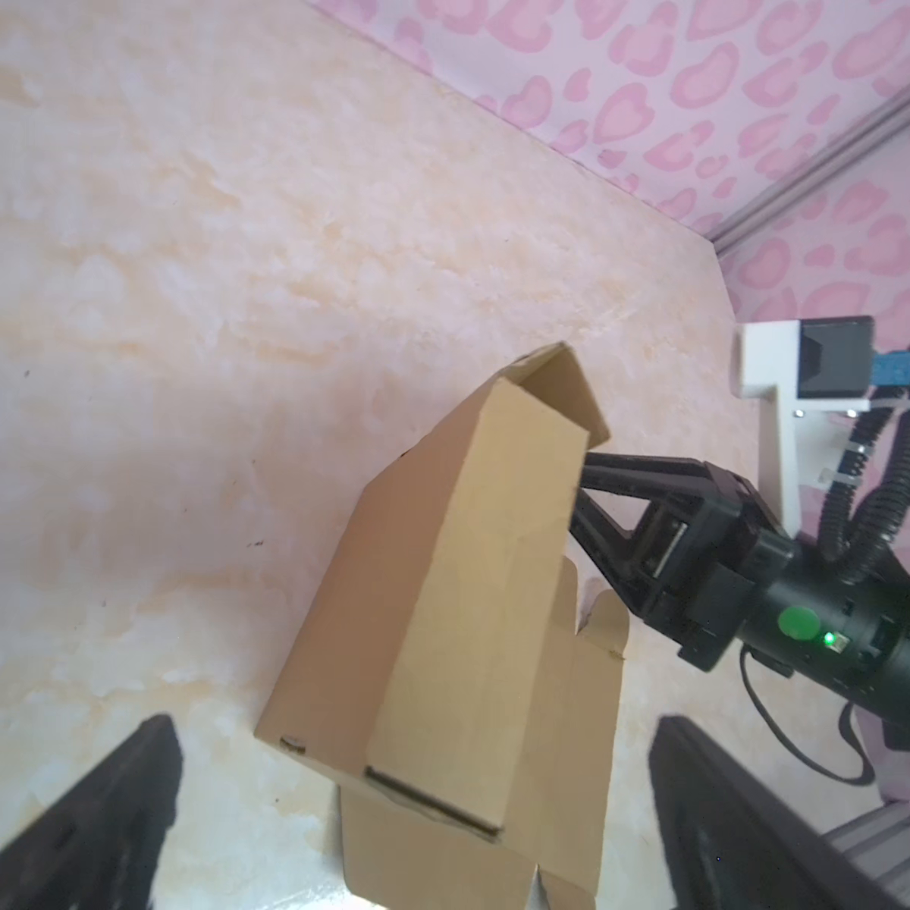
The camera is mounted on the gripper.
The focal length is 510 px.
### What two moves in the plane normal to the approach direction would put the TCP in line with the tall cardboard near (x=419, y=864)? (in centimeters) Just the number. Count right and down as positive.
0.2, 23.3

